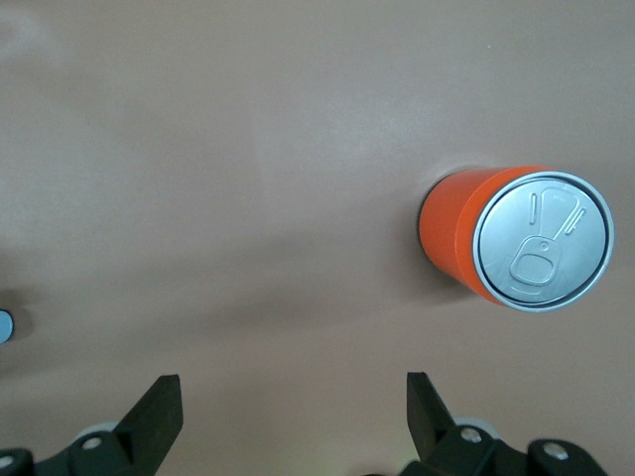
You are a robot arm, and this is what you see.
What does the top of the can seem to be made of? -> It seems to be made of silvery metal, probably aluminium.
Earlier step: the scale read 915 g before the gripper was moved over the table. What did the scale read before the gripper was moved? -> The scale read 915 g.
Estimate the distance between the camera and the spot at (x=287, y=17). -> Approx. 0.59 m
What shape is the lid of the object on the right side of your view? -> The lid is round.
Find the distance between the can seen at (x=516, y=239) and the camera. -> Approx. 0.44 m
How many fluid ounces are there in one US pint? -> 16 fluid ounces
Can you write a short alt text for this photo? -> An orange drink can stands on a plain beige surface, with two black gripper fingers at the bottom edge.
